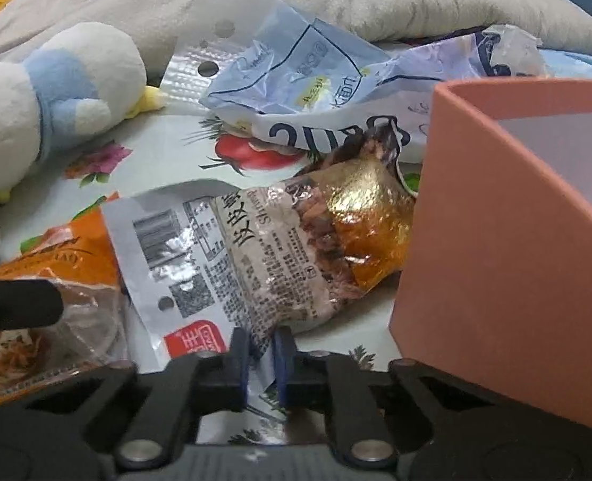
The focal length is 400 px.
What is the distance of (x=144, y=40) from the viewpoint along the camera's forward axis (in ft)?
1.040

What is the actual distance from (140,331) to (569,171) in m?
0.218

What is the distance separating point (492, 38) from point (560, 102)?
143 millimetres

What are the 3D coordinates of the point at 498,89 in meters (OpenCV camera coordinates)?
(0.067, -0.049, 0.110)

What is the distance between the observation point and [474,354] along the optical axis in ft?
0.364

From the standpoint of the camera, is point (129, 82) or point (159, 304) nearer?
point (159, 304)

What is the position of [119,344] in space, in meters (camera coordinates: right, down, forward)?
(-0.078, 0.047, 0.159)

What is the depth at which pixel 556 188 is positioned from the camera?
6.8 cm

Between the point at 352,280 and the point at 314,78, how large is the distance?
0.651 feet

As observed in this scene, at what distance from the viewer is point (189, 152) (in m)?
0.277

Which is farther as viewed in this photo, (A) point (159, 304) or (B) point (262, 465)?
(A) point (159, 304)

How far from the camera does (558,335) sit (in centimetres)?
7.3

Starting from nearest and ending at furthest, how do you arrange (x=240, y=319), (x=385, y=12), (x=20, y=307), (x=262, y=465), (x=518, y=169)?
(x=262, y=465) → (x=518, y=169) → (x=20, y=307) → (x=240, y=319) → (x=385, y=12)

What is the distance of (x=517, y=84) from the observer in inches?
4.41

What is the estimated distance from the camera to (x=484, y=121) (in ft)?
0.285

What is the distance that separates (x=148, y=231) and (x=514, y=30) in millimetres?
297

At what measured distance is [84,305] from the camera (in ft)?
0.516
